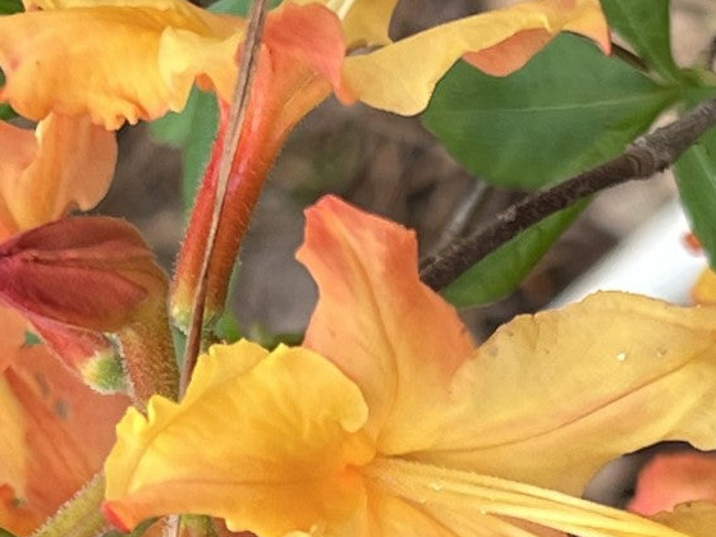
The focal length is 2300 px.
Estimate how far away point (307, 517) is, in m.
0.164
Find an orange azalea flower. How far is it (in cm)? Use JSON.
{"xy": [434, 490], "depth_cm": 17.2}
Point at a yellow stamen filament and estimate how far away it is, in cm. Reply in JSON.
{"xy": [590, 529], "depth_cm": 17.0}
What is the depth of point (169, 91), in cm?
16.8
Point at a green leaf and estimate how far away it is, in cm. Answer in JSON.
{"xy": [545, 114], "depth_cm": 21.8}
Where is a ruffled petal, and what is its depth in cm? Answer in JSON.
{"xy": [593, 389], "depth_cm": 16.9}
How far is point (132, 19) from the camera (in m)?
0.168
